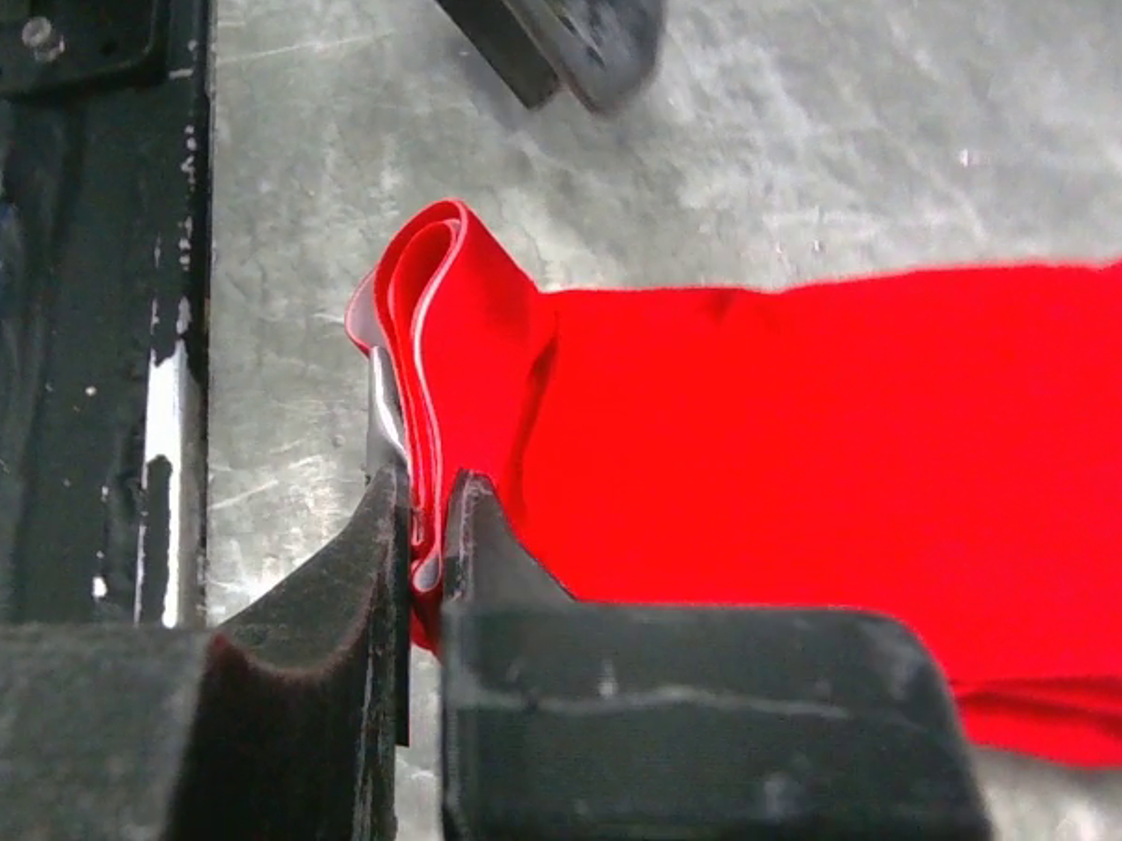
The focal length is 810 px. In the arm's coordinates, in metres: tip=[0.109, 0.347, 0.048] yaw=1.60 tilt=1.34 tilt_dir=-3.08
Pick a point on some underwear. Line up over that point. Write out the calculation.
Underwear: pixel (925, 445)
Going straight down, the gripper lands at: (446, 491)
Offset right in the picture: about 0.091 m
Offset up in the picture: about 0.011 m
Picture right, in the arm's axes = (cos(yaw), sin(yaw)) = (cos(1.60), sin(1.60)) = (-0.029, 1.000)
Picture up, in the arm's axes = (-sin(yaw), cos(yaw)) = (-1.000, -0.029)
Move = offset right * picture right + offset up * picture up = 0.091 * (-0.029, 1.000) + 0.011 * (-1.000, -0.029) = (-0.014, 0.091) m
Goal = tip + move = (0.109, 0.347) + (-0.014, 0.091) = (0.095, 0.438) m
Distance to move = sqrt((-0.014)^2 + 0.091^2) = 0.092 m
Lined up already (within 0.02 m)? 0.092 >= 0.02, so no
